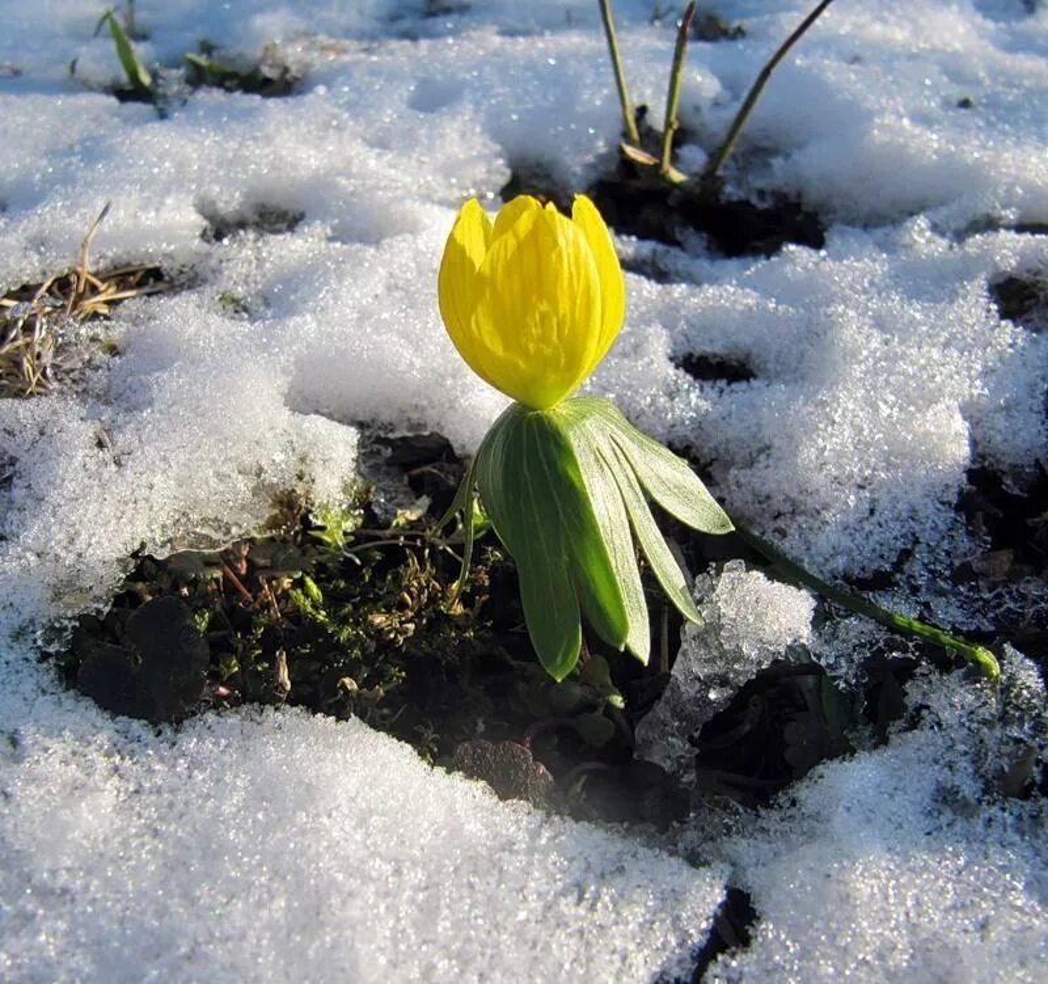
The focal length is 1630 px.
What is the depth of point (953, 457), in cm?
22.3
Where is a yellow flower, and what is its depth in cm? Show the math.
Location: (532, 295)
Endpoints: (516, 198), (548, 408)
Size in pixels = sqrt((548 - 516)^2 + (408 - 198)^2) = 212 px
Real size: about 2.3 cm
Distance from the camera = focal length * real size / size in pixels = 1630 * 2.3 / 212 = 17.7 cm
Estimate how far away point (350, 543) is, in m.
0.217
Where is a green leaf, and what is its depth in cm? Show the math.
Location: (532, 532)
Endpoints: (508, 409), (563, 676)
Size in pixels = sqrt((563 - 508)^2 + (676 - 409)^2) = 273 px
Real size: about 3.1 cm
Distance from the camera = focal length * real size / size in pixels = 1630 * 3.1 / 273 = 18.5 cm
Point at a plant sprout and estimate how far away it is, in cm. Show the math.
Location: (579, 443)
Endpoints: (457, 219), (693, 620)
Size in pixels = sqrt((693 - 457)^2 + (620 - 219)^2) = 465 px
Real size: about 5.2 cm
Distance from the camera = focal length * real size / size in pixels = 1630 * 5.2 / 465 = 18.2 cm
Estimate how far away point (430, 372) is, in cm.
23.1
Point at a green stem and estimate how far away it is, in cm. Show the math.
Location: (874, 609)
Endpoints: (735, 531), (1000, 672)
Size in pixels = sqrt((1000 - 735)^2 + (672 - 531)^2) = 300 px
Real size: about 3.8 cm
Distance from the camera = focal length * real size / size in pixels = 1630 * 3.8 / 300 = 20.6 cm
